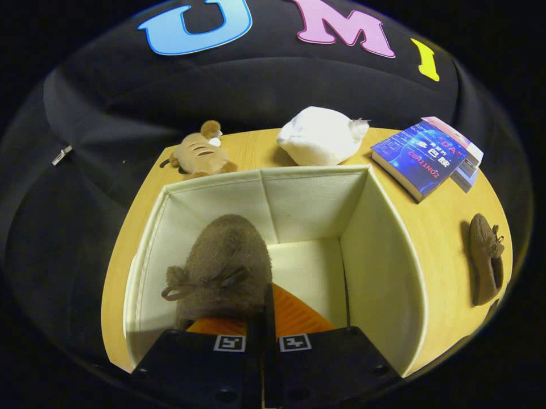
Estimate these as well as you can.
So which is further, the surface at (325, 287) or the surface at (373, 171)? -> The surface at (373, 171)
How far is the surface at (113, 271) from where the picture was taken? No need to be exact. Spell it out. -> Twenty-seven centimetres
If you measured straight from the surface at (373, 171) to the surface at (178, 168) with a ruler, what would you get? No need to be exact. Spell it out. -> Forty-eight centimetres
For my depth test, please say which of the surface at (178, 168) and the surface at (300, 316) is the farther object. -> The surface at (178, 168)
